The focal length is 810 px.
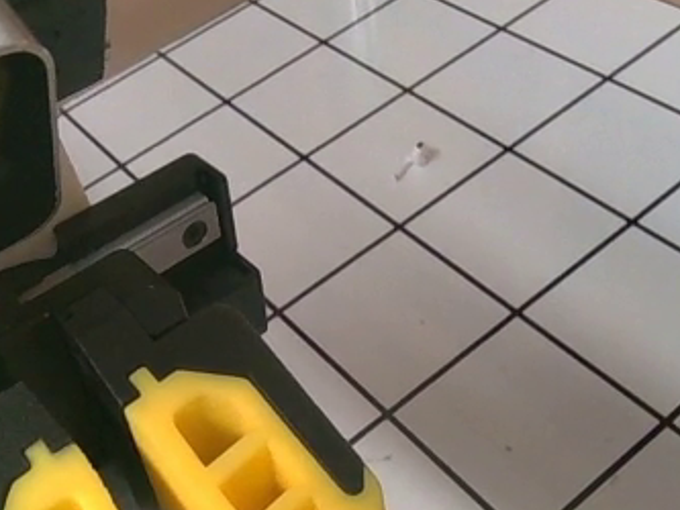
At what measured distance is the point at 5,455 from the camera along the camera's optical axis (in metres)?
0.112

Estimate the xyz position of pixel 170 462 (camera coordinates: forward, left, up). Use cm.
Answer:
(11.7, 2.6, -3.1)

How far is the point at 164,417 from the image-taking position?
0.120 m

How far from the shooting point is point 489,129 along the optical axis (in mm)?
590

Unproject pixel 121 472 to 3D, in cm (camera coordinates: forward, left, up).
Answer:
(13.8, 3.9, -3.9)

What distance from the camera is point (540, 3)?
684mm

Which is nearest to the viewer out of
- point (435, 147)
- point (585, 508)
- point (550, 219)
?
point (585, 508)

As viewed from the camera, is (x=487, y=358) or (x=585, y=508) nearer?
(x=585, y=508)

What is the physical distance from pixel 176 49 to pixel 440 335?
381mm

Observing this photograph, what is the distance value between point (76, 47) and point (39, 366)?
2.08 inches

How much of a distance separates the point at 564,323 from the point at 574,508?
0.114 metres

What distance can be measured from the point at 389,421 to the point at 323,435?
323 millimetres

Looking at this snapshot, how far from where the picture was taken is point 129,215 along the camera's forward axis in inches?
5.95

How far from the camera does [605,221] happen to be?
520mm

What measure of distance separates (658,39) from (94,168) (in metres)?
0.430

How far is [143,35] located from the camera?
737 mm

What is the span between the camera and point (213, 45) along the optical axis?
705 mm

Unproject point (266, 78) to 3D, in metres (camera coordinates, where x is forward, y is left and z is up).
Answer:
(0.664, 0.061, 0.141)

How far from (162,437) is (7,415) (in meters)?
0.024

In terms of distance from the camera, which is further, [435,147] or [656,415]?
[435,147]

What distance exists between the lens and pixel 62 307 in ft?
0.426

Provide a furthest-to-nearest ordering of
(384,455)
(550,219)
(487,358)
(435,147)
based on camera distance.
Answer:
(435,147) → (550,219) → (487,358) → (384,455)
